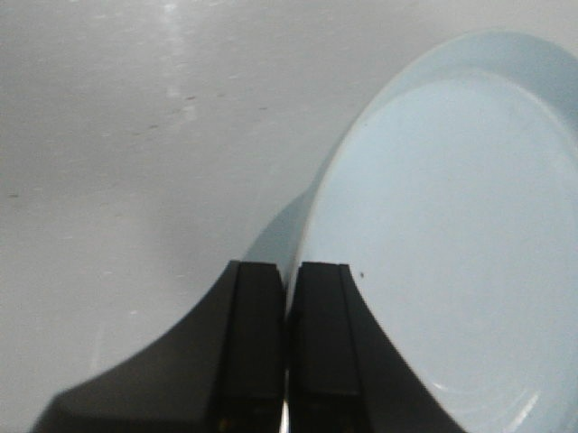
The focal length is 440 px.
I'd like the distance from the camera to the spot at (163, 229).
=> approx. 17.6 centimeters
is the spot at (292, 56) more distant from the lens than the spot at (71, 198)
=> yes
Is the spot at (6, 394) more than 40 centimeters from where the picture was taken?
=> no
